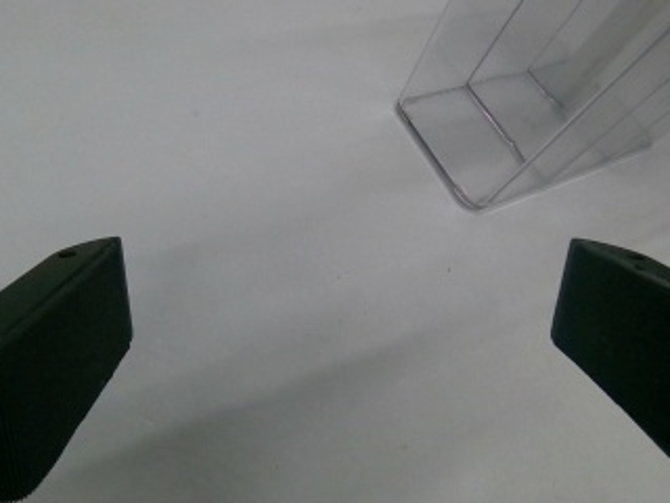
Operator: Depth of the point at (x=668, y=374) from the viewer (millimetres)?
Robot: 73 mm.
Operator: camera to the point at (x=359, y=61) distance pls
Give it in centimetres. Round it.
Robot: 20 cm.
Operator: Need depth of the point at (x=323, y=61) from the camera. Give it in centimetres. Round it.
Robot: 20 cm.
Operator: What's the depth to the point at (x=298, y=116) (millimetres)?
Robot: 177 mm.
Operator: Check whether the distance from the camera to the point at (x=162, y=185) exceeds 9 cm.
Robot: Yes.
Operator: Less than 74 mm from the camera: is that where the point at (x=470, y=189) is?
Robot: No.
